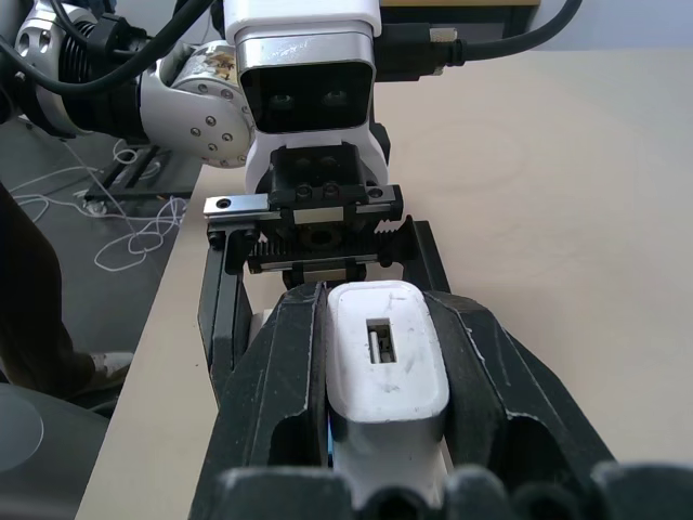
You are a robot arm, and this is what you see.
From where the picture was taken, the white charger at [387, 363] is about seventy-nine millimetres away.
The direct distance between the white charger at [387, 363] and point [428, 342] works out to nine millimetres.
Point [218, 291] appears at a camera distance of one hundred thirty-three millimetres.
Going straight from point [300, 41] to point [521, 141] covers two hundred ninety-six millimetres.
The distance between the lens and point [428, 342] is eighty-two millimetres.
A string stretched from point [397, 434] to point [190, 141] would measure two hundred eighteen millimetres.
